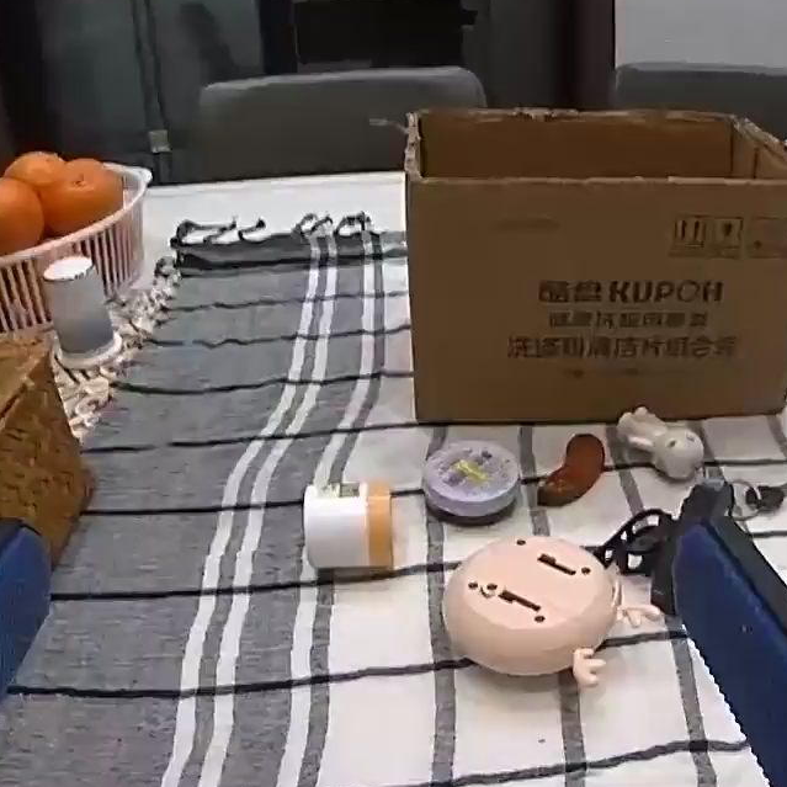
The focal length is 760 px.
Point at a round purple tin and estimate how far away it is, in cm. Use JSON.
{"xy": [469, 483], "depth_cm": 36.9}
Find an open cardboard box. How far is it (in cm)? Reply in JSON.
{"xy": [613, 286], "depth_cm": 38.0}
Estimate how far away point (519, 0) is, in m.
1.753
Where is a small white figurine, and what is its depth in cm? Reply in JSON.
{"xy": [663, 440], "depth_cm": 37.6}
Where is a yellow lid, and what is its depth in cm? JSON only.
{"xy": [381, 527], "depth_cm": 32.8}
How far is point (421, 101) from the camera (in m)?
0.883
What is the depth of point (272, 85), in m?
0.896
